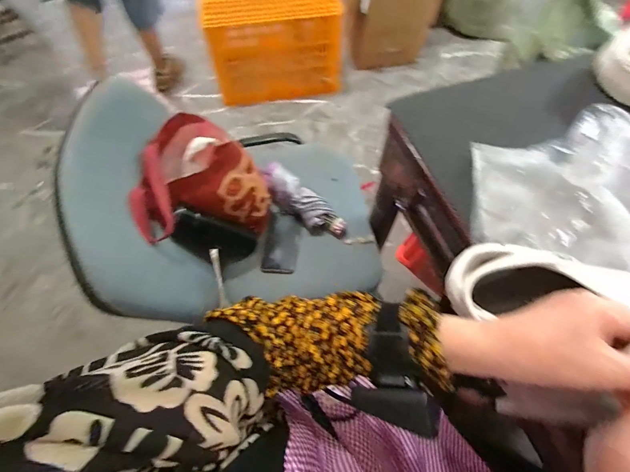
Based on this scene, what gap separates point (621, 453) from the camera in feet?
0.643

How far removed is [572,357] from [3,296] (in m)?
1.870

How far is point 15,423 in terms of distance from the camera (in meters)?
0.134

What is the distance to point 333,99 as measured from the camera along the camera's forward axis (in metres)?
1.689

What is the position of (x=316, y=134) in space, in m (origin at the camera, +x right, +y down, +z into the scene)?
(0.007, -0.511, 1.503)

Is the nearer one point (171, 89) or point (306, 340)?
point (306, 340)

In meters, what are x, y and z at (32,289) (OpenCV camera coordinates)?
(-1.243, 0.234, 1.313)

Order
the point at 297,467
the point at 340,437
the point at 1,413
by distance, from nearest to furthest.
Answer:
the point at 1,413, the point at 297,467, the point at 340,437

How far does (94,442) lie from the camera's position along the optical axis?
0.466 feet

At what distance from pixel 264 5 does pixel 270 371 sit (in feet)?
5.834

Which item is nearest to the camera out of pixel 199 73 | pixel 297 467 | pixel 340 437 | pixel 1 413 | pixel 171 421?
pixel 1 413

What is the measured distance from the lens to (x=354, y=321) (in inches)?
10.65

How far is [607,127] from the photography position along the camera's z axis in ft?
1.161

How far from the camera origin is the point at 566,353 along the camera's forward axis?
0.665ft

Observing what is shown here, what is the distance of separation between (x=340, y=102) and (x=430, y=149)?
122.9cm

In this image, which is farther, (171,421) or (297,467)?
(297,467)

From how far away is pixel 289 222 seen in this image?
2.418 ft

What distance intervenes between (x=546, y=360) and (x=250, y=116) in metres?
1.833

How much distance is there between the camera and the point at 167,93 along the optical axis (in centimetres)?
186.9

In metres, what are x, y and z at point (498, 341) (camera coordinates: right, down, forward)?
(0.137, 0.079, 0.222)

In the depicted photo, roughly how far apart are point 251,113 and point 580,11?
1.461 meters

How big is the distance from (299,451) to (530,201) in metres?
0.385

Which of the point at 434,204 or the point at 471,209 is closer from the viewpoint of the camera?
the point at 471,209
